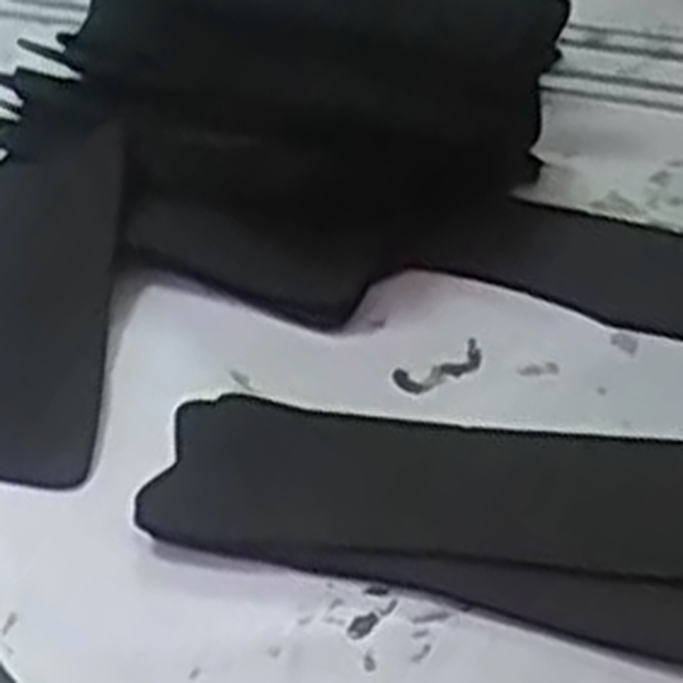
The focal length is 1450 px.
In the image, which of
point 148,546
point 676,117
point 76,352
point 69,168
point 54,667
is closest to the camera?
point 54,667

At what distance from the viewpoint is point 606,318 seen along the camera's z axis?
544mm

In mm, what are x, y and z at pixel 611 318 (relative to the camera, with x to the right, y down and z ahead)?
(99, -8, 543)

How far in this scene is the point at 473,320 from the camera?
21.72 inches

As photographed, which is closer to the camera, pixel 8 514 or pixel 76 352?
pixel 8 514

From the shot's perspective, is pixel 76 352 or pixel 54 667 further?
pixel 76 352

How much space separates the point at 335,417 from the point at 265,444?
2.7 centimetres

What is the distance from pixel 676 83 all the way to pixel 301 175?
0.26 metres

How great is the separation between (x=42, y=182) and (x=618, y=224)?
0.797 feet

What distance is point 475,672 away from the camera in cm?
40.0

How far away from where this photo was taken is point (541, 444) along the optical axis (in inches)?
18.68

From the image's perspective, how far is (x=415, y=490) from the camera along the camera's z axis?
457mm

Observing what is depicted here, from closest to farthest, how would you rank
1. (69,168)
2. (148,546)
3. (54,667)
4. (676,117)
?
(54,667)
(148,546)
(69,168)
(676,117)

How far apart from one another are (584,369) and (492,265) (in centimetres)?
7.3

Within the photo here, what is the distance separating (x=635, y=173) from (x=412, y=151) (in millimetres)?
118

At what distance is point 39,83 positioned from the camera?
66.8cm

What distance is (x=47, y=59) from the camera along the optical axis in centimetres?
67.7

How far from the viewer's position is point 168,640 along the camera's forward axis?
41.5 centimetres

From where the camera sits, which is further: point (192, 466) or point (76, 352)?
point (76, 352)

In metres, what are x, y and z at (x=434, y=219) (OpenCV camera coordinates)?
(0.036, -0.048, 0.579)

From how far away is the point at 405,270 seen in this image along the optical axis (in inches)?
22.65

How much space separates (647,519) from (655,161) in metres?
0.27

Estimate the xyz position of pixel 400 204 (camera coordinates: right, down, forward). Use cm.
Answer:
(2.3, -5.3, 57.8)
